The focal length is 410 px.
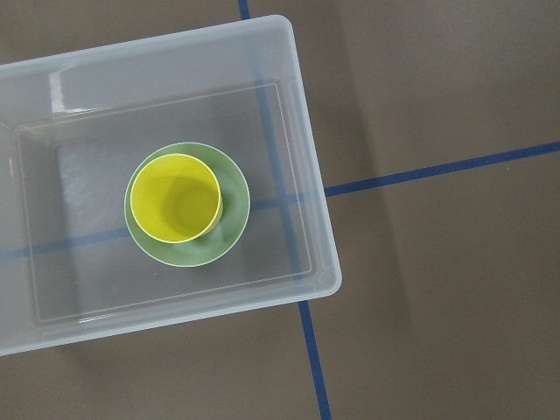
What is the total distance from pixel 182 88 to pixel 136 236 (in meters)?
0.163

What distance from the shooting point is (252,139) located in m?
0.436

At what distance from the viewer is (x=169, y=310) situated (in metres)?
0.373

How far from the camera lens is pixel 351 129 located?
43.6 cm

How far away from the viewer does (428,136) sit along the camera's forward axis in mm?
434

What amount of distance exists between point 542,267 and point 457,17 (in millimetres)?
283

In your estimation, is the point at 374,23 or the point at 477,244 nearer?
the point at 477,244

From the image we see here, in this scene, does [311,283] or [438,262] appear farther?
[438,262]

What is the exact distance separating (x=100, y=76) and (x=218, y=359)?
0.296 m

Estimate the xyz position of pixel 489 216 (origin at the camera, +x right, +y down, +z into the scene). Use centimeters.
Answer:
(21.7, 0.4, 42.3)

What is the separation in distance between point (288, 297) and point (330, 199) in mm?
141

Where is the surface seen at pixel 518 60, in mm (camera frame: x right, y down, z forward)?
(259, -165, 442)

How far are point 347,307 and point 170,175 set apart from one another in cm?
21.9

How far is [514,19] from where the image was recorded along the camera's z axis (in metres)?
0.447

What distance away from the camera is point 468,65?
0.442 metres

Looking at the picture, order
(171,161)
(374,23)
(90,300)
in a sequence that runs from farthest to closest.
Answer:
(374,23), (90,300), (171,161)

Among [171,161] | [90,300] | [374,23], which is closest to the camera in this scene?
[171,161]

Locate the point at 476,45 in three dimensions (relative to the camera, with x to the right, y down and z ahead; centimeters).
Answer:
(21.5, -18.3, 44.4)

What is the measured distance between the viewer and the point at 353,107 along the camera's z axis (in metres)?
0.438

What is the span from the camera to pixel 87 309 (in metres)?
0.417

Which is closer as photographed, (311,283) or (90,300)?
(311,283)

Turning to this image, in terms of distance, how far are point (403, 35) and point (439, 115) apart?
0.322 feet

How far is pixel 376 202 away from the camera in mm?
426
